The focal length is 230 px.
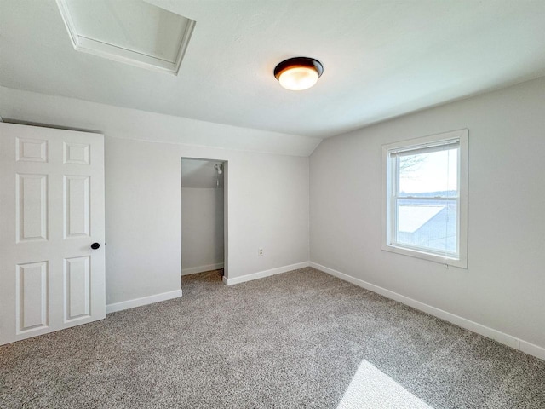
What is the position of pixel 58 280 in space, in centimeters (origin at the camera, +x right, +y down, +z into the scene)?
(-209, 74, 226)

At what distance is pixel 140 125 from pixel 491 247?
12.4ft

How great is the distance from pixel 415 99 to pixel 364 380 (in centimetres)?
245

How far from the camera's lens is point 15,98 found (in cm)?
203

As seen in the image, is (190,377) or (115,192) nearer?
(190,377)

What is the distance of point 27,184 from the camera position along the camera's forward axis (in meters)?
2.13

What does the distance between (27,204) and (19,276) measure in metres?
0.66

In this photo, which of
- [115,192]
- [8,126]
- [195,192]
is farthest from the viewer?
[195,192]

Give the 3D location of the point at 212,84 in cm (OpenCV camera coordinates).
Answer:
(-50, -99, 192)

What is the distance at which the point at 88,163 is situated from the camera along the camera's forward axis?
7.83 feet

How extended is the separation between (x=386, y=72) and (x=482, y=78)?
0.83 metres

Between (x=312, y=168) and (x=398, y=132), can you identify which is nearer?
(x=398, y=132)

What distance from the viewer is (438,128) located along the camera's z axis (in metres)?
2.44

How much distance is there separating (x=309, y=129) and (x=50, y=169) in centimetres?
292

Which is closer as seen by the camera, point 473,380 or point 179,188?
point 473,380

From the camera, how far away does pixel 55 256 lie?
88.6 inches

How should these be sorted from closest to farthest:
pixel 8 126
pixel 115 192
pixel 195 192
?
1. pixel 8 126
2. pixel 115 192
3. pixel 195 192

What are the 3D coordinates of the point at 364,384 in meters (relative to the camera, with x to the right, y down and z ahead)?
(0.65, 1.27, 1.63)

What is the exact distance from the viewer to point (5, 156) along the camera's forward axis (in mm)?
2055

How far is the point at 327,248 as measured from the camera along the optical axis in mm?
3896

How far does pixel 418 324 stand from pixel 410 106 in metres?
2.25

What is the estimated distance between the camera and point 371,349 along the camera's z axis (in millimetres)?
1998

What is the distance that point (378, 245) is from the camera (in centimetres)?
309
